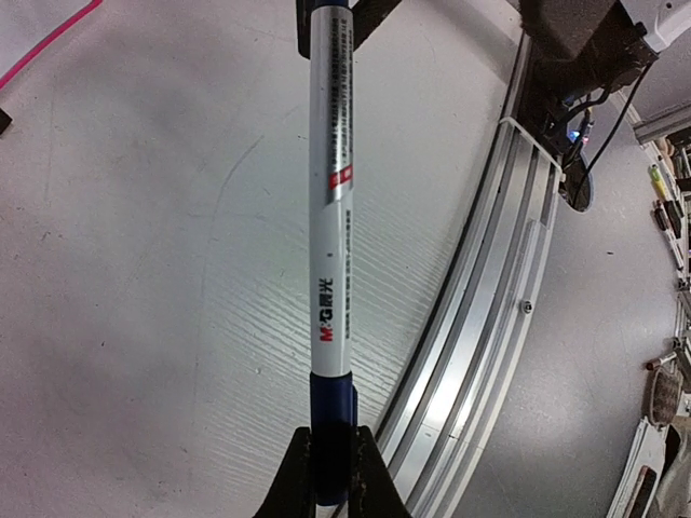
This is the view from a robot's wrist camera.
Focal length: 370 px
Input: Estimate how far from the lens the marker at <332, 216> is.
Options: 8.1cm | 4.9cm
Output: 8.1cm
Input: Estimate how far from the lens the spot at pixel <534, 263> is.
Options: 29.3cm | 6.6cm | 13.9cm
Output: 29.3cm
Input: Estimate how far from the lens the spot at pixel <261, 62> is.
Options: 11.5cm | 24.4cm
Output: 24.4cm
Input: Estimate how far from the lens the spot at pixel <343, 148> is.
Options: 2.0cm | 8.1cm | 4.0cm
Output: 8.1cm
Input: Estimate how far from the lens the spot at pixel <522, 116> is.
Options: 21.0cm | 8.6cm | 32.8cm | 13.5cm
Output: 32.8cm
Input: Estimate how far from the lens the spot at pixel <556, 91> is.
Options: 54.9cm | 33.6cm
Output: 33.6cm
